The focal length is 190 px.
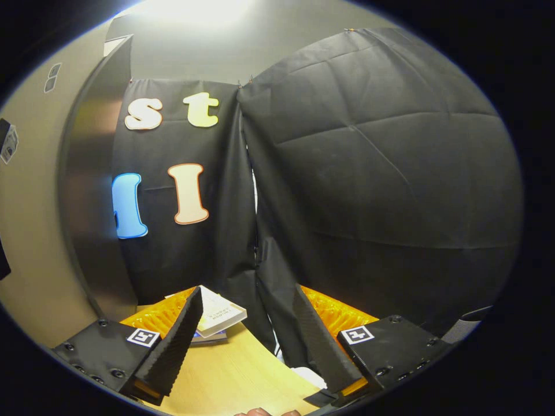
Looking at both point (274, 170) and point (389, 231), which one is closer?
point (389, 231)

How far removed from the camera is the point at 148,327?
2.51 inches

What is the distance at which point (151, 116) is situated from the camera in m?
0.612

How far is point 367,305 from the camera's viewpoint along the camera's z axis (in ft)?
1.546

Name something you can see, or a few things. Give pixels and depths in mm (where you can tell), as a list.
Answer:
- light wooden tabletop [234,375]
- black cloth booth wall [367,173]: 451 mm

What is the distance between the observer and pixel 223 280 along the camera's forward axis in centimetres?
88.0

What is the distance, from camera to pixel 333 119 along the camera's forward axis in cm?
49.8

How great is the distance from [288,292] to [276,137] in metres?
0.787

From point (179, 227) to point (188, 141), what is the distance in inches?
18.35

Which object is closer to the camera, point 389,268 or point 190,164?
point 389,268

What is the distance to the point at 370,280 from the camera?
0.469m

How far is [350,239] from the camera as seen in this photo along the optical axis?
1.702 feet

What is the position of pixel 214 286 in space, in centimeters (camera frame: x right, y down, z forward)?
(-32.2, 47.5, 85.7)

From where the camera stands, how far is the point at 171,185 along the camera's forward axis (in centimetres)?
70.3

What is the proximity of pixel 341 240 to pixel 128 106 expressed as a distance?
108.5cm

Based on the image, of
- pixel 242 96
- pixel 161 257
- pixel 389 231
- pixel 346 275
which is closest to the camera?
pixel 389 231

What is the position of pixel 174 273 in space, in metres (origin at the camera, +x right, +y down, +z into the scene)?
(-0.459, 0.342, 0.702)

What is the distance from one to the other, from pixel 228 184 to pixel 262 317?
845 mm
